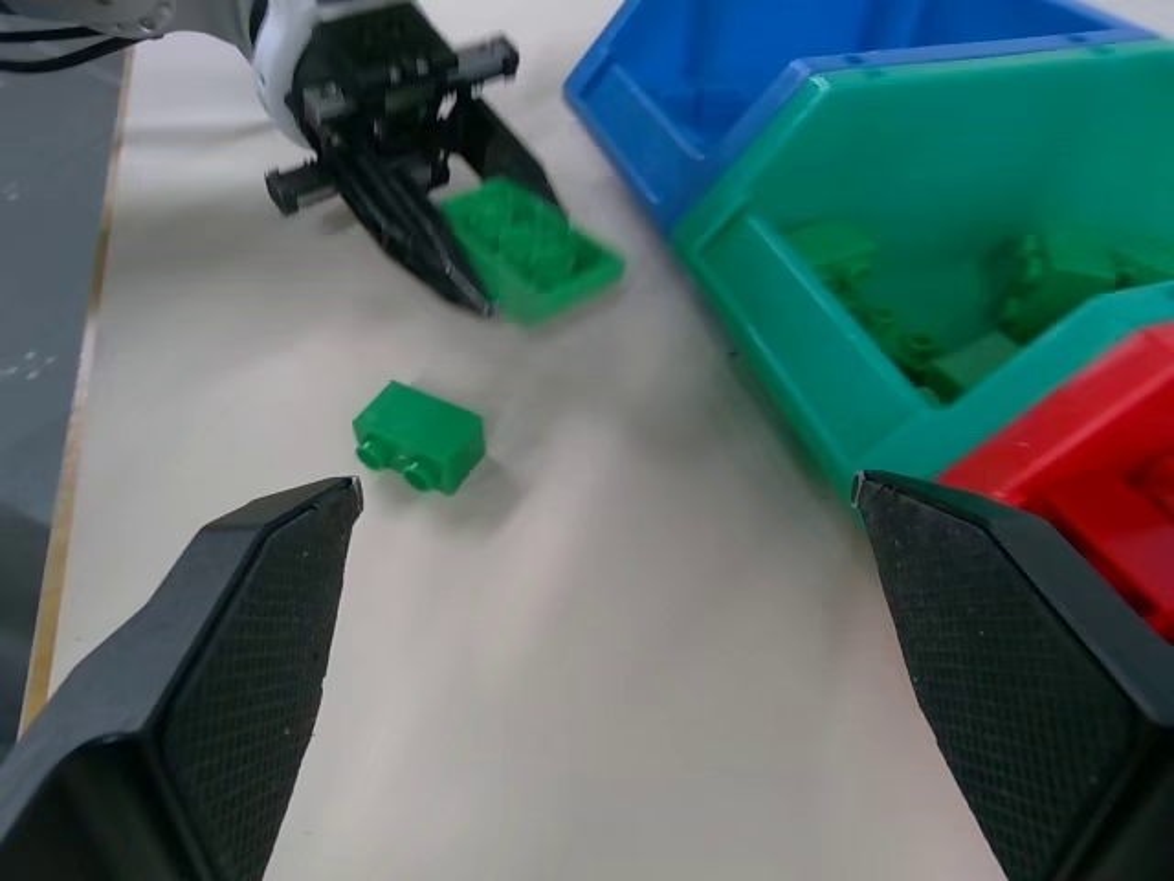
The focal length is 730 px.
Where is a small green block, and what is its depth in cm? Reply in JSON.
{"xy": [417, 435], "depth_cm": 19.9}
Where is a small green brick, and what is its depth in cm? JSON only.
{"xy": [963, 368], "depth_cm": 21.8}
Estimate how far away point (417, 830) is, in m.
0.150
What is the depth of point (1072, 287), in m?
0.233
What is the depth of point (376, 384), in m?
0.232
